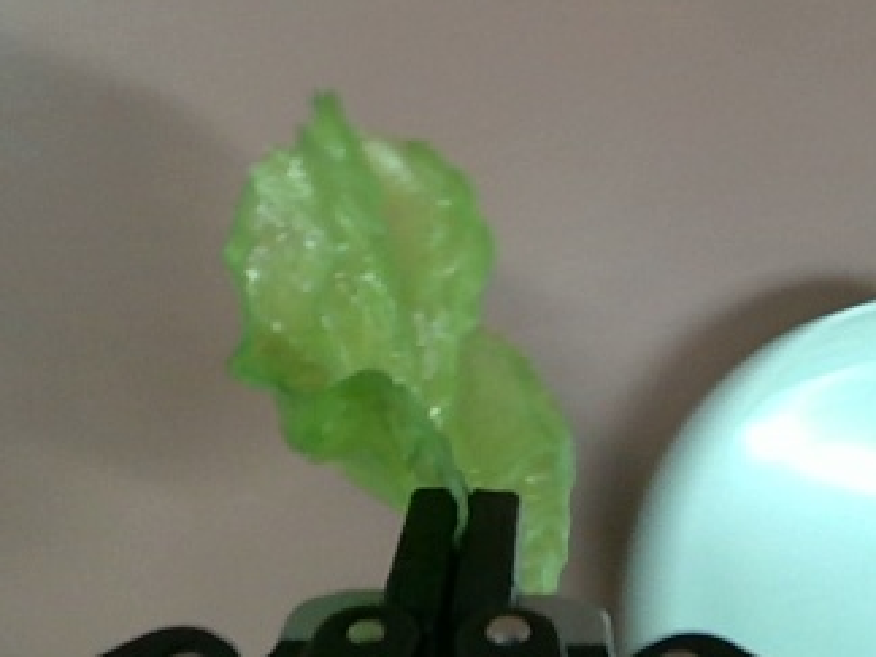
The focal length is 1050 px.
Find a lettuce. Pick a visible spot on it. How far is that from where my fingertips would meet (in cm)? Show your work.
Where the fingertips would meet: at (461, 591), depth ≈ 16.4 cm
Lettuce: at (360, 252), depth ≈ 16.7 cm
Forward = object depth − fingertip depth = 16.7 − 16.4 = 0.3 cm
Right of the fingertips ≈ -1.6 cm
Down from the fingertips ≈ -5.3 cm
Distance = √(forward² + right² + down²) = √(0.3² + (-1.6)² + (-5.3)²) = 5.5 cm
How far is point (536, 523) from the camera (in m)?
0.182
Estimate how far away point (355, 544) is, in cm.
32.9
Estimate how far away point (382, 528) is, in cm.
33.1
